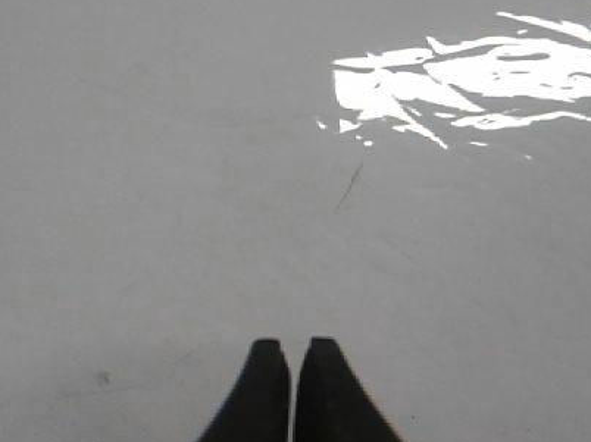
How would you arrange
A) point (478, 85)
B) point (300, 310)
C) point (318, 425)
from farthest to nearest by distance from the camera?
point (478, 85) → point (300, 310) → point (318, 425)

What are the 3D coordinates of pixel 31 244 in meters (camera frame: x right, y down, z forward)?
(-0.075, 0.007, 0.208)

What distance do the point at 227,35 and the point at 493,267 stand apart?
0.108 m

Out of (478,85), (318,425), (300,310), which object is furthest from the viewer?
(478,85)

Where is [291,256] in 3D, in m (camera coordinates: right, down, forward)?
(-0.001, 0.010, 0.205)

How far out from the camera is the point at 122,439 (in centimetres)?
19.1

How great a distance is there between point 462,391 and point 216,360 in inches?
2.55

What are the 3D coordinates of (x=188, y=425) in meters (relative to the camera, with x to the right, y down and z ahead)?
(-0.028, 0.053, 0.191)

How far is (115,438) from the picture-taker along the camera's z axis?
19.1cm

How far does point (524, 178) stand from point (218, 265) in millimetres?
91

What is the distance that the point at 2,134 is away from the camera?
0.220 metres

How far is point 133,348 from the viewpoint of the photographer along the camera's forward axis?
7.79 inches

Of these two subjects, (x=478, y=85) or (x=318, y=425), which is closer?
(x=318, y=425)

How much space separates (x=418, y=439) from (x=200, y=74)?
124 mm

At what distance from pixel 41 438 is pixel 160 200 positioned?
70 mm

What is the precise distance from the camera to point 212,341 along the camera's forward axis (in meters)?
0.198

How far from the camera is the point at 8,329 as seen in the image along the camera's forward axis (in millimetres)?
201

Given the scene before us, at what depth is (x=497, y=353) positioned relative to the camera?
0.194 metres

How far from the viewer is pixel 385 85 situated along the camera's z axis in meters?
0.221

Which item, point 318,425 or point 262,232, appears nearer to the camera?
point 318,425

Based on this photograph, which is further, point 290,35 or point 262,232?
point 290,35

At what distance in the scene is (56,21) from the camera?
0.233m
